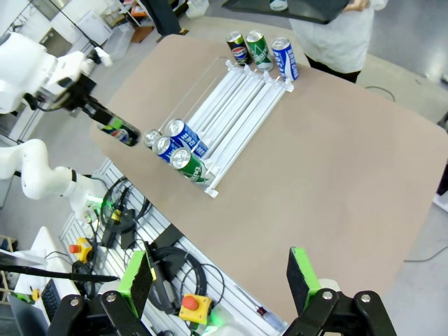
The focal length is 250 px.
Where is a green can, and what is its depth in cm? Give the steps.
Pixel: (184, 161)
Edges: (185, 175), (199, 158)
Apparent size = √((199 − 185)² + (175 − 158)²) = 22 px
Physical size ≈ 4.9 cm
Depth = focal length × physical size ÷ apparent size = 250 × 4.9 ÷ 22 = 55.7 cm
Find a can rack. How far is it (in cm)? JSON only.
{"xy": [229, 111], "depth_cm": 72.4}
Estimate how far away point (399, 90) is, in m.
1.42
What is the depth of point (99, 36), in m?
3.21
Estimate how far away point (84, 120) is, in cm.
282.1
